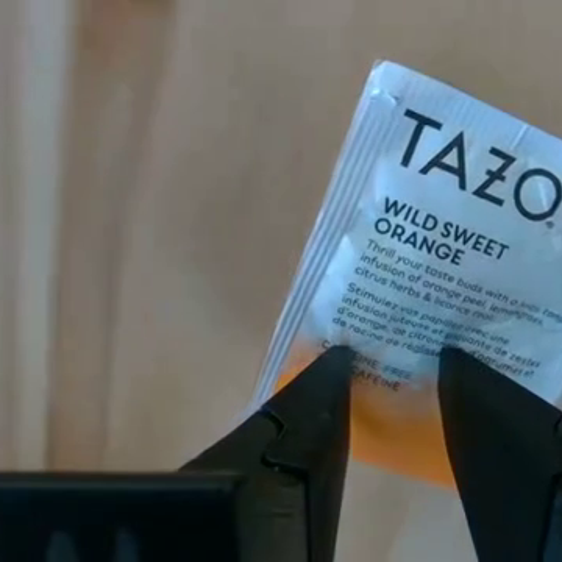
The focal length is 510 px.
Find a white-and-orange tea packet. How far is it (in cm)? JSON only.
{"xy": [461, 234], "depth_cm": 9.9}
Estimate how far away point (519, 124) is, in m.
0.092
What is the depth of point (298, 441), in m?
0.065
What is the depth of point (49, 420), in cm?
10.6
